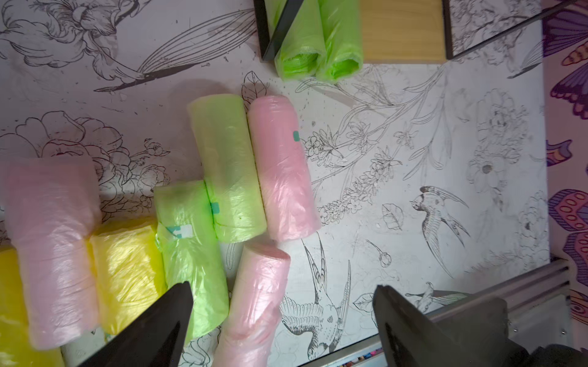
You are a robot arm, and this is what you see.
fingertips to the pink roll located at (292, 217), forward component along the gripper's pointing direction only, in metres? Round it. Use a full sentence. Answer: Depth-wise, along the approach, the pink roll located at (292, 217) lies in front of the fingers by 0.11 metres.
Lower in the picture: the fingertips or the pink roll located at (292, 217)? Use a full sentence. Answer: The fingertips are lower in the picture.
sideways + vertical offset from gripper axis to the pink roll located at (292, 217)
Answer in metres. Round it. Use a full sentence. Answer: The gripper should go 0.01 metres to the right and 0.04 metres down.
